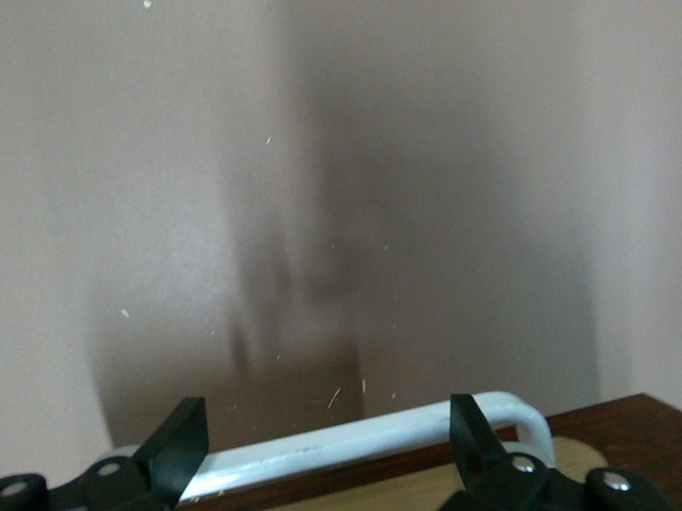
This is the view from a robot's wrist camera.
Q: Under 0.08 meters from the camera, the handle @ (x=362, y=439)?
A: No.
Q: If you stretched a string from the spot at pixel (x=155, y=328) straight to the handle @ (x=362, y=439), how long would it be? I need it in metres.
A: 0.177 meters.
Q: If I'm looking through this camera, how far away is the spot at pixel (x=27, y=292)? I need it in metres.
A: 0.253 meters.
